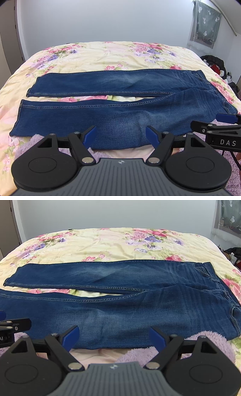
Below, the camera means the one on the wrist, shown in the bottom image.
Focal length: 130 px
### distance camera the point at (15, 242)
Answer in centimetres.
203.7cm or so.

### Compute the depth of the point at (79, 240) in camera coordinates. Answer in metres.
It's about 0.796m away.

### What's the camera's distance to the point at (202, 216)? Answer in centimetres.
152.6cm.

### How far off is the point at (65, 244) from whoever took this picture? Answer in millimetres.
The point at (65, 244) sits about 769mm away.

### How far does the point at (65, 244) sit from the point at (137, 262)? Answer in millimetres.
Around 515mm, point to point.

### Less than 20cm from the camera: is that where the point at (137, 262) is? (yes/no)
no

